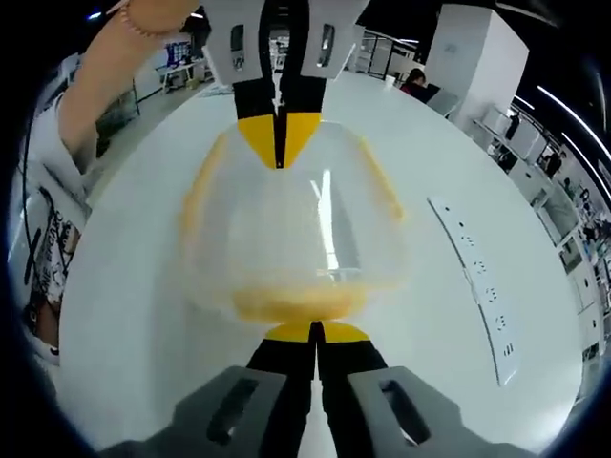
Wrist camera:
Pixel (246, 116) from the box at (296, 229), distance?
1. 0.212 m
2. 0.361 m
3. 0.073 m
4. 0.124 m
4. 0.124 m
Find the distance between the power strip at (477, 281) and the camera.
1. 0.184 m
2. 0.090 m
1. 0.184 m
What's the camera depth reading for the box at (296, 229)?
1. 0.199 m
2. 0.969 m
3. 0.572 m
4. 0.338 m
1. 0.199 m
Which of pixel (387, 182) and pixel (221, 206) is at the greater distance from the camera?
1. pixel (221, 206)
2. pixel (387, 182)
2. pixel (387, 182)
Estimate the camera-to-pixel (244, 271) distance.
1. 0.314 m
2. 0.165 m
2. 0.165 m
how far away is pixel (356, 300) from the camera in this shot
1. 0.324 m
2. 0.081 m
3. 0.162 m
3. 0.162 m
